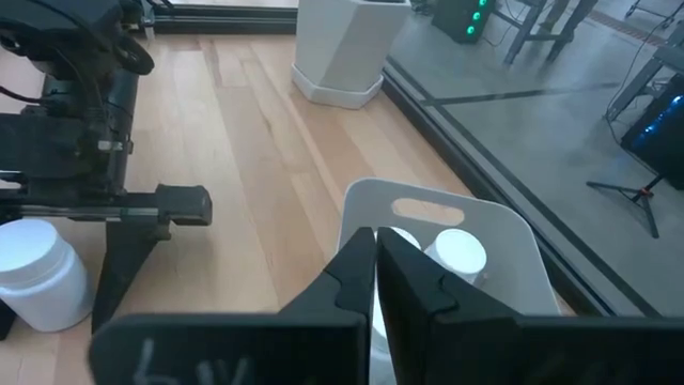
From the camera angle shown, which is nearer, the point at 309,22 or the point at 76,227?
the point at 76,227

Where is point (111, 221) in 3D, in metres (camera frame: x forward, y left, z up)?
(0.245, 0.163, -0.021)

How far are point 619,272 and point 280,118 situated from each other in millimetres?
1864

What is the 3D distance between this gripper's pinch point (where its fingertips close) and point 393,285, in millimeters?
26

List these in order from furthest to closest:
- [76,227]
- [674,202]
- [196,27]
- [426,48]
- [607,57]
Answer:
1. [607,57]
2. [426,48]
3. [674,202]
4. [196,27]
5. [76,227]

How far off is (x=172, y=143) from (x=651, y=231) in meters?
2.39

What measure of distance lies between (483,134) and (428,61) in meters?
1.00

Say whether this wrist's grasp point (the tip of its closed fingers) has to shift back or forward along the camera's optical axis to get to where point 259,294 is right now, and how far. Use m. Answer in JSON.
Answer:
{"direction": "forward", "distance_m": 0.158}

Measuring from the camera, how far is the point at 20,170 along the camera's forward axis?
0.636 feet

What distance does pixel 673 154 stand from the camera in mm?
2172

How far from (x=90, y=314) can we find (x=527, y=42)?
156.80 inches

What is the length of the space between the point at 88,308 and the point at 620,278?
2004mm

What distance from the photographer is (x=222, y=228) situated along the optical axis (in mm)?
304

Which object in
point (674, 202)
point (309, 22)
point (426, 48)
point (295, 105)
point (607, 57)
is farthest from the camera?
point (607, 57)

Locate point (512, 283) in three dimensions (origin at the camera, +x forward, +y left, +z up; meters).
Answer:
(0.250, -0.125, -0.067)

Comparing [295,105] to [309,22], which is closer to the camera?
[309,22]

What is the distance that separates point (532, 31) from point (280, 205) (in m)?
3.68

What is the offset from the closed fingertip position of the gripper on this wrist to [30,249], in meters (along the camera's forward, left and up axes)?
(0.080, 0.181, -0.013)

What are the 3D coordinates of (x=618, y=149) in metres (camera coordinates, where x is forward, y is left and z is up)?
(2.423, -1.960, 0.303)

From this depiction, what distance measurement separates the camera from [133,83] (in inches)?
10.87

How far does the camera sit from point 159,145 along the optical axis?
36.2 cm

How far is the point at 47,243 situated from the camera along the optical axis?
0.19m

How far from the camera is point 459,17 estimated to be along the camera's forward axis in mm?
3293

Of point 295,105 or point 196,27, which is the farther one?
point 196,27

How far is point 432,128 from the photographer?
17.52 inches

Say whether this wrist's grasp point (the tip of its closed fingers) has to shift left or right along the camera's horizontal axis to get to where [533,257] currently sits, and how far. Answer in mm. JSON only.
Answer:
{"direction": "right", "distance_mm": 123}

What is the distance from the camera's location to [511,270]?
0.837 ft
